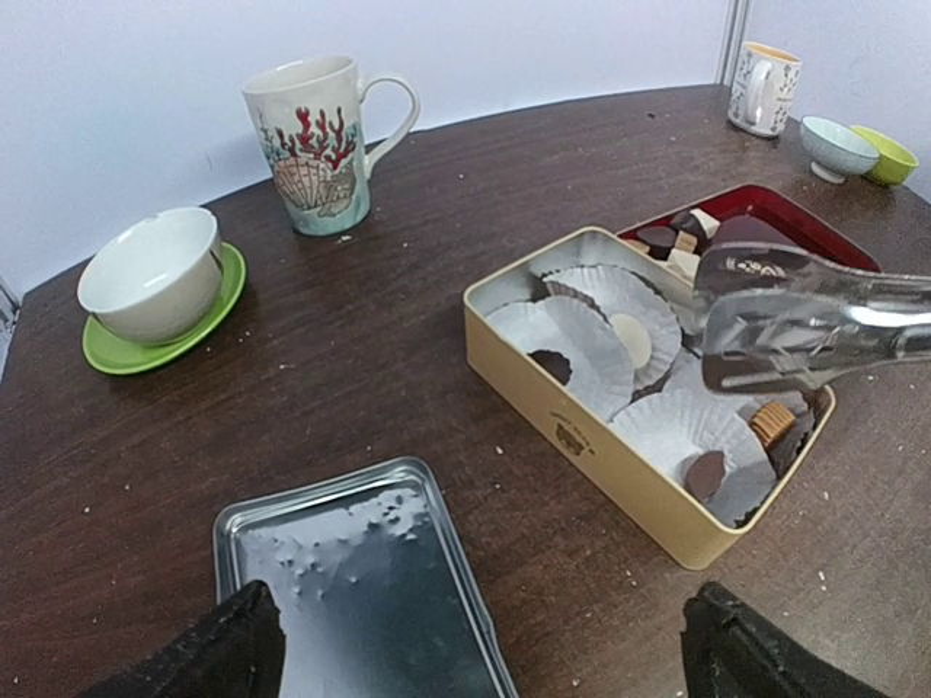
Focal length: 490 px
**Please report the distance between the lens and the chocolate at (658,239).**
It's about 34.9 centimetres away.

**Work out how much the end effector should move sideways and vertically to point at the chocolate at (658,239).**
The move is 13.3 centimetres right and 3.0 centimetres up.

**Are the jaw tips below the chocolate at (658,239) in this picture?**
Yes.

